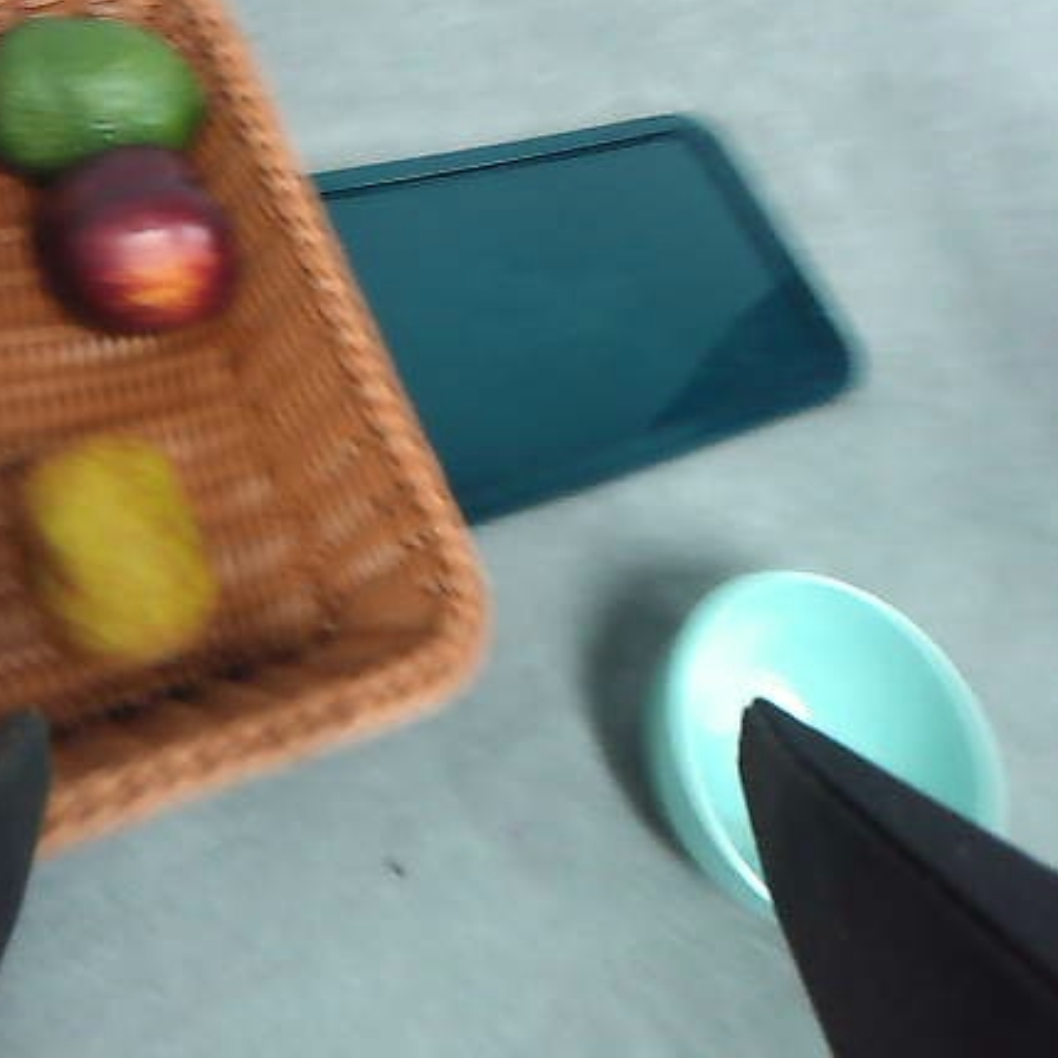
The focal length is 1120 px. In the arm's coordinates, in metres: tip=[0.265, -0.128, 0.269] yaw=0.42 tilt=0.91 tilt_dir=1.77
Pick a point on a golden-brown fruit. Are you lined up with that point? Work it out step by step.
Golden-brown fruit: pixel (114, 548)
Where the gripper would land if lowered straight down: (179, 978)
Gap right in the image ≈ -0.034 m
Gap up in the image ≈ 0.105 m
Image right, in the arm's axes = (cos(yaw), sin(yaw)) = (cos(0.42), sin(0.42)) = (0.913, 0.408)
Image up, in the arm's axes = (-sin(yaw), cos(yaw)) = (-0.408, 0.913)
Move = gap right * image right + gap up * image up = -0.034 * (0.913, 0.408) + 0.105 * (-0.408, 0.913) = (-0.074, 0.082) m
Goal = tip + move = (0.265, -0.128) + (-0.074, 0.082) = (0.191, -0.046) m
Distance to move = sqrt((-0.074)^2 + 0.082^2) = 0.110 m
Lined up (within 0.02 m)? 0.110 >= 0.02, so no
